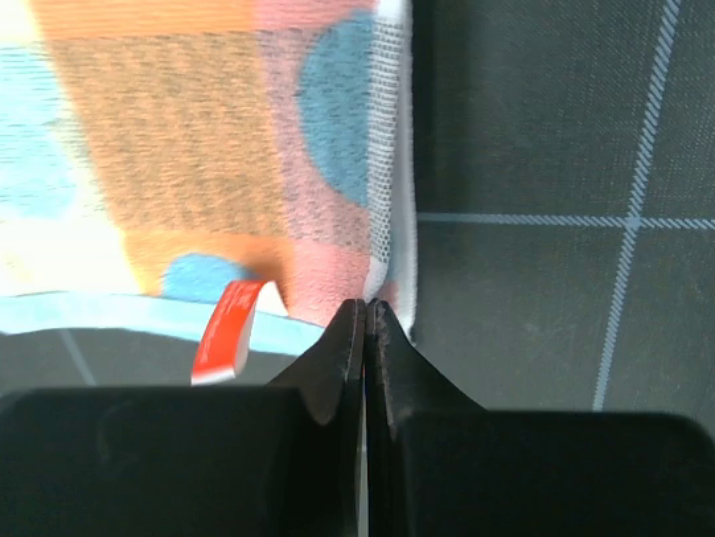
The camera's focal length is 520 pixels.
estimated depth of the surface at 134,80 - 5.5 in
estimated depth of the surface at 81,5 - 5.2 in
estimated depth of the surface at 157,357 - 8.6 in
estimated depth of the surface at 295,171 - 5.6 in
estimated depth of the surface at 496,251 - 5.8 in
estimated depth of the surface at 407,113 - 5.0 in
